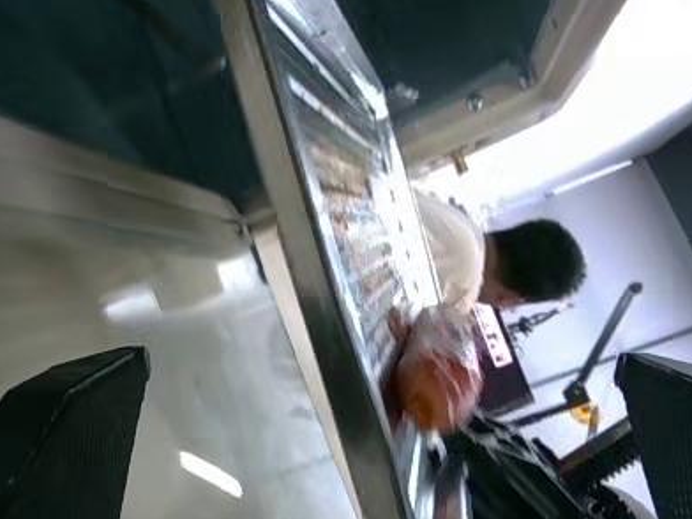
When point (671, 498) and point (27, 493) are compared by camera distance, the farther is point (671, 498).
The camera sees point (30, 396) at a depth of 7.6 centimetres.
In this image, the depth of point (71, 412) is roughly 7.3 centimetres.
